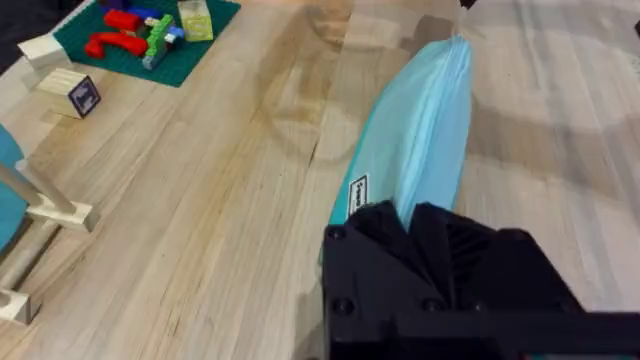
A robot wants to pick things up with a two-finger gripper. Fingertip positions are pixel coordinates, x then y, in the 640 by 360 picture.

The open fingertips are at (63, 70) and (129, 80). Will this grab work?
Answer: No

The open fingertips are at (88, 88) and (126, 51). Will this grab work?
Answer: No

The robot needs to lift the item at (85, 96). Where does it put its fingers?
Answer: [[51, 127], [103, 77]]

